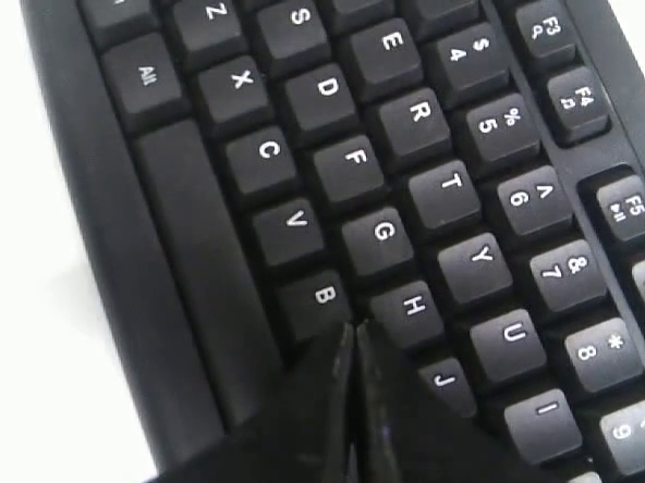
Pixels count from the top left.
What lateral correction lines the TCP up with the keyboard at (459, 173) (centimeters)? Count right as positive.
Answer: 2.5
How far back from the lens is the keyboard at (459, 173) (centimeters)?
Answer: 12.8
